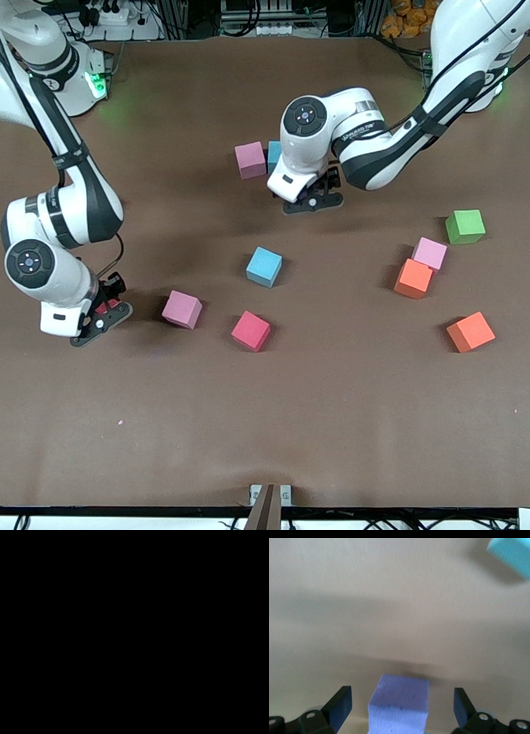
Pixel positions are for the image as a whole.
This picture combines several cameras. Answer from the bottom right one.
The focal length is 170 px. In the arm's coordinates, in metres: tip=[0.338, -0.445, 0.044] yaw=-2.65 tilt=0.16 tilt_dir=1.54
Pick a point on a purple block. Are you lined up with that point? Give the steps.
Purple block: pixel (399, 703)
Where the gripper would land: (408, 676)
Gap right in the image: about -0.004 m
Gap up in the image: about -0.007 m
Image right, in the arm's axes = (cos(yaw), sin(yaw)) = (cos(-2.65), sin(-2.65)) = (-0.882, -0.472)
Image up, in the arm's axes = (-sin(yaw), cos(yaw)) = (0.472, -0.882)
Move = gap right * image right + gap up * image up = -0.004 * (-0.882, -0.472) + (-0.007) * (0.472, -0.882) = (0.000, 0.008) m
Target = tip + move = (0.338, -0.445) + (0.000, 0.008) = (0.338, -0.437) m
Distance to move = sqrt(0.000^2 + 0.008^2) = 0.008 m
Lined up (within 0.02 m)? 0.008 < 0.02, so yes
